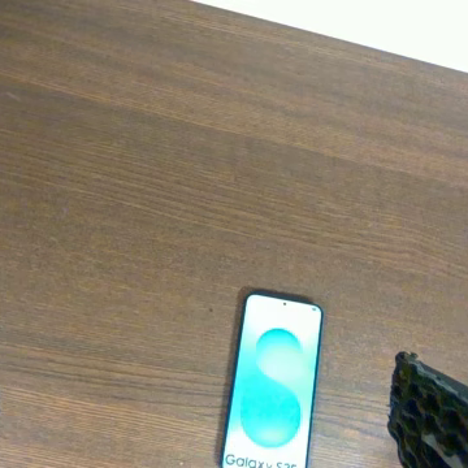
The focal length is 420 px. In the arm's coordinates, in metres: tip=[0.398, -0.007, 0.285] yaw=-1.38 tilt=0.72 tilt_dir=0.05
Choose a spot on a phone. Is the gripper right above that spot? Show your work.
Phone: pixel (278, 349)
Spot straight below the gripper: (152, 355)
Error right in the picture ≈ 0.114 m
Error up in the picture ≈ 0.006 m
Picture right, in the arm's axes = (cos(yaw), sin(yaw)) = (cos(-1.38), sin(-1.38)) = (0.190, -0.982)
Picture up, in the arm's axes = (-sin(yaw), cos(yaw)) = (0.982, 0.190)
Move = error right · picture right + error up · picture up = 0.114 · (0.190, -0.982) + 0.006 · (0.982, 0.190) = (0.028, -0.111) m
Target = tip + move = (0.398, -0.007) + (0.028, -0.111) = (0.426, -0.118) m
Distance to move = √(0.028² + (-0.111)²) = 0.114 m
Lined up (within 0.02 m)? 0.114 ≥ 0.02, so no
